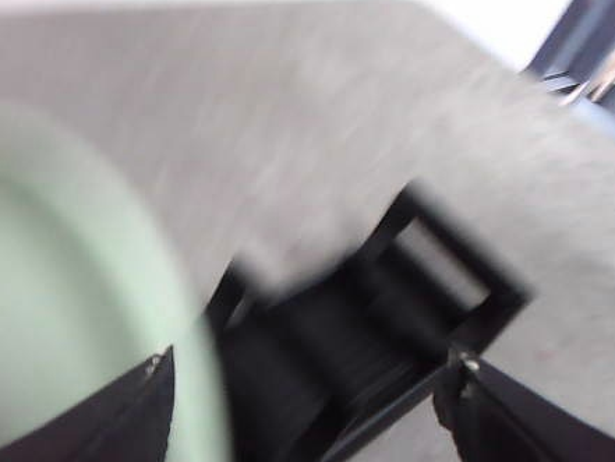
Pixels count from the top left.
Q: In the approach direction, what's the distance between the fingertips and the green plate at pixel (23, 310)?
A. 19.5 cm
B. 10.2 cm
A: B. 10.2 cm
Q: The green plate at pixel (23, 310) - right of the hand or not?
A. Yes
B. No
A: B. No
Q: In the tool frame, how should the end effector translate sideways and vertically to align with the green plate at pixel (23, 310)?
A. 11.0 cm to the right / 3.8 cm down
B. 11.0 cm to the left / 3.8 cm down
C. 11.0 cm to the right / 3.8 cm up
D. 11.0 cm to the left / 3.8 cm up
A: B. 11.0 cm to the left / 3.8 cm down
